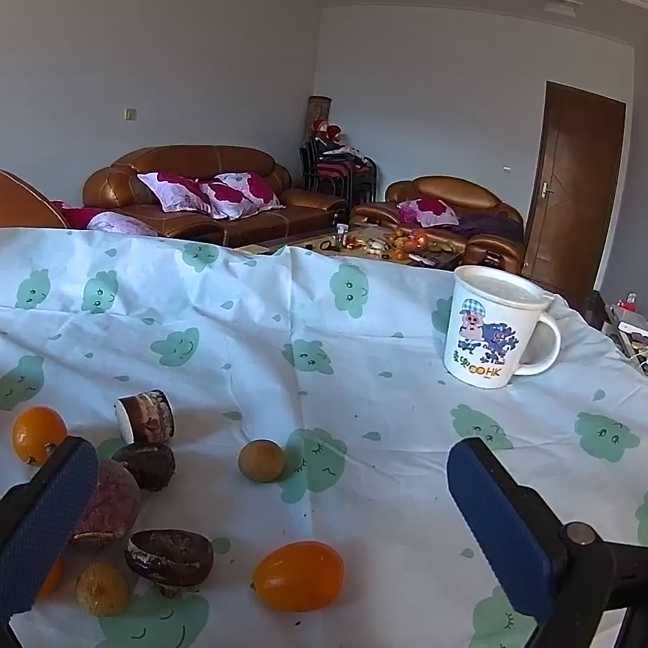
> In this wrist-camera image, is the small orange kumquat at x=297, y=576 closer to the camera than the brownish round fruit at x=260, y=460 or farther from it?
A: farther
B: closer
B: closer
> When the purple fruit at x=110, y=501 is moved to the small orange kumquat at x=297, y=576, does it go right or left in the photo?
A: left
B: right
B: right
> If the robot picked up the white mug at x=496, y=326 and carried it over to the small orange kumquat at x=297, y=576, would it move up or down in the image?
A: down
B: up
A: down
